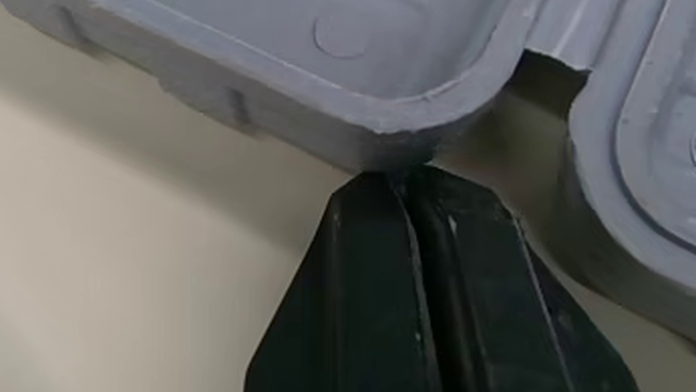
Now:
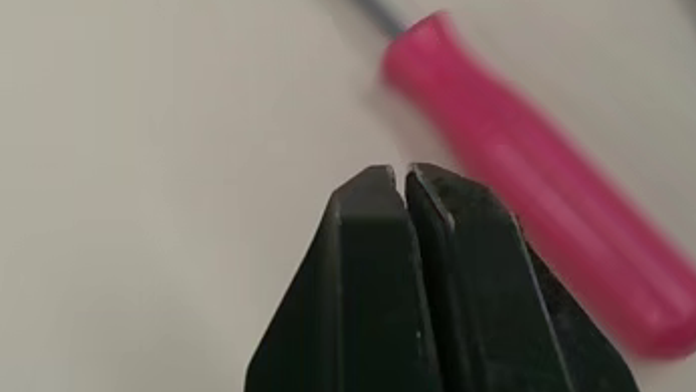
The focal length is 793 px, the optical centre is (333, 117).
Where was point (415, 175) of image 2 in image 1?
on the gripper
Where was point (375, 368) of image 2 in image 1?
on the gripper
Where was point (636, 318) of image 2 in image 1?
out of view
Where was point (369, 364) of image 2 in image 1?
on the gripper
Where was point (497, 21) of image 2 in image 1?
out of view
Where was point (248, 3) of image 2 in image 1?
out of view
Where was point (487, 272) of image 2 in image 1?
on the gripper
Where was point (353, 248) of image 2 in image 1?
on the gripper
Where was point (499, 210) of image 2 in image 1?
on the gripper
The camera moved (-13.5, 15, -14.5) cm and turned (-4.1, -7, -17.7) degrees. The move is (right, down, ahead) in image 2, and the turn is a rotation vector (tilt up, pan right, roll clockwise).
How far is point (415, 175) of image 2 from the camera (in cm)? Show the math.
In image 1: it moves with the camera, so can't triangulate
Estimated depth ~ 8.9 cm
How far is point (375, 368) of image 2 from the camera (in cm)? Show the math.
In image 1: it moves with the camera, so can't triangulate
Estimated depth ~ 6.1 cm
